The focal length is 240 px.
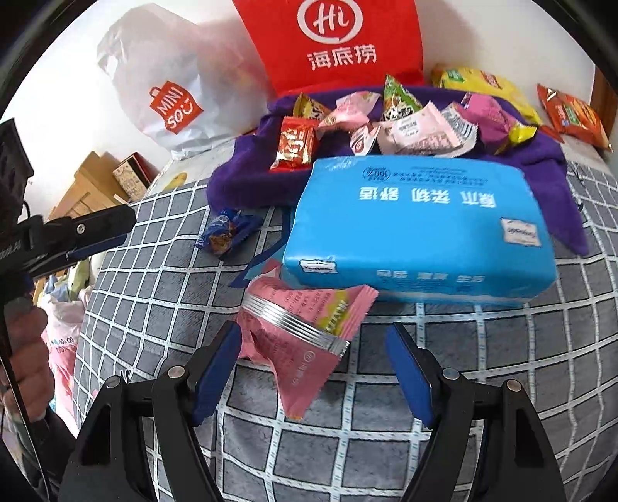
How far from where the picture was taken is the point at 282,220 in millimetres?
212

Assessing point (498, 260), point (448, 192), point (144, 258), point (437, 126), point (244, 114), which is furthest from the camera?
point (244, 114)

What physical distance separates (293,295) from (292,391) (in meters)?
0.050

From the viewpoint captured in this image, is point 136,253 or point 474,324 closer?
point 474,324

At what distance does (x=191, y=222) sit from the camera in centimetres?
24.9

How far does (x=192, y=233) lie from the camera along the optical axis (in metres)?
0.239

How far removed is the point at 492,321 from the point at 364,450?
0.114m

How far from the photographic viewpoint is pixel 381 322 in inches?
5.75

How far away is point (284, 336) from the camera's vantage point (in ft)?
0.372

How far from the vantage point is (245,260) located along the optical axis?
202mm

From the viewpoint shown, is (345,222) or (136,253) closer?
(345,222)

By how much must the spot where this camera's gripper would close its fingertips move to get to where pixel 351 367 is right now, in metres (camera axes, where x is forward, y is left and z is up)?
(0.007, -0.022, -0.028)

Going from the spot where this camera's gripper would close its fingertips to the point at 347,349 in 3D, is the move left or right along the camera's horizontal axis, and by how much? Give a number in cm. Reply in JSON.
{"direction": "right", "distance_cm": 2.0}

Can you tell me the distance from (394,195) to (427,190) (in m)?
0.019

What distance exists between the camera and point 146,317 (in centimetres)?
20.2

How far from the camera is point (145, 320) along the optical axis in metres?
0.200

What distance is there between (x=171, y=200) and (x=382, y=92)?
13.03 inches

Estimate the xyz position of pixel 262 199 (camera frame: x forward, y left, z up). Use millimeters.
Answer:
(214, 48, 60)

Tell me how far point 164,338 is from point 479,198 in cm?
26.6

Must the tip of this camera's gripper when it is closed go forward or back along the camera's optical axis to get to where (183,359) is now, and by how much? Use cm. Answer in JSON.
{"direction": "forward", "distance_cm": 3.9}

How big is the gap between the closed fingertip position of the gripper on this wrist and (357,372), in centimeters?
4.0

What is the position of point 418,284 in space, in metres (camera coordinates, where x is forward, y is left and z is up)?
(0.113, -0.053, -0.010)

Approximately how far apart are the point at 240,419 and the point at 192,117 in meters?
0.405

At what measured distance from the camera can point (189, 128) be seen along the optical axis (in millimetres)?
316

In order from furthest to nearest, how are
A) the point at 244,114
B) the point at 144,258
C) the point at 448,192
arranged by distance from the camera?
the point at 244,114 → the point at 144,258 → the point at 448,192

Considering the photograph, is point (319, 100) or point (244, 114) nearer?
point (319, 100)

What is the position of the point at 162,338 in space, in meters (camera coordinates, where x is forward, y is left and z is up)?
(0.185, 0.145, -0.071)
